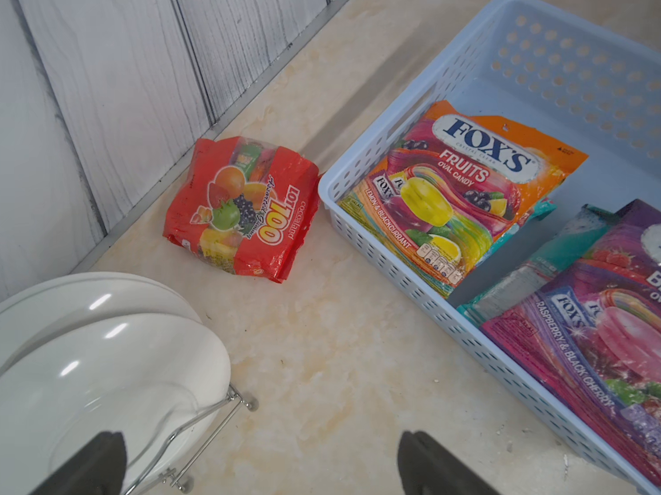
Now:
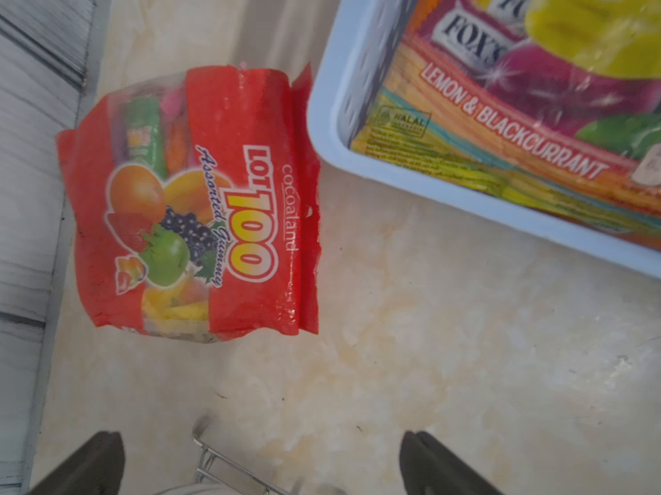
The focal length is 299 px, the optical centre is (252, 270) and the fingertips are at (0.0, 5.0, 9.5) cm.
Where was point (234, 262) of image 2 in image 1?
[261, 232]
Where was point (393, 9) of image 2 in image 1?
[366, 166]
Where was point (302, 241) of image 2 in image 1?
[296, 237]
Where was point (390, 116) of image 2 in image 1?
[350, 200]
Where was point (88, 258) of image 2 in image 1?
[184, 199]
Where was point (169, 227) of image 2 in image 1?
[236, 203]
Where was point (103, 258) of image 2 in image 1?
[192, 203]
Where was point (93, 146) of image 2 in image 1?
[220, 152]
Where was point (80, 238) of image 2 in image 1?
[188, 187]
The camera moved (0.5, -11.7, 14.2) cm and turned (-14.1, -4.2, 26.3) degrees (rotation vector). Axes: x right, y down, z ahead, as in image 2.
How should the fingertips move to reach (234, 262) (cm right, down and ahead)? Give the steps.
In image 1: (261, 232)
Lens distortion: small
Without the rotation = (261, 232) rotated by (14.1, 4.2, -26.3) degrees = (247, 150)
Parallax in y = 150 - 262 = -112 px
Pixels from centre = 150 - 270 = -120 px
Depth = (focal length * move down - pixels from centre * move ahead) / parallax = (299 * (-11.7) - (-120) * 14.2) / (-112) = (-3498.3 - (-1704)) / (-112) = -1794.3 / (-112) = 16.0 cm
Right of the camera = (x - centre x) * depth / focal length = (234 - 252) * 16.0 / 299 = -1.0 cm
Down from the camera = (y - centre y) * depth / focal length = (262 - 270) * 16.0 / 299 = -0.4 cm
From the fingertips = (right, down, depth) - fingertips = (-1.0, -0.4, 16.0) - (0.0, 5.0, 9.5) = (-1.0, -5.4, 6.5) cm
Between the fingers? no
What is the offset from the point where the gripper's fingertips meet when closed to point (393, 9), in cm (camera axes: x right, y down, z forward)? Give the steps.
In image 1: (366, 166)
Lens distortion: small, but non-square pixels can throw off triangulation
Depth ~ 10.8 cm
Right of the camera ~ 5.1 cm
Down from the camera ~ -8.9 cm
From the fingertips = (right, down, depth) - fingertips = (5.1, -8.9, 10.8) - (0.0, 5.0, 9.5) = (5.1, -13.9, 1.3) cm
Between the fingers? no
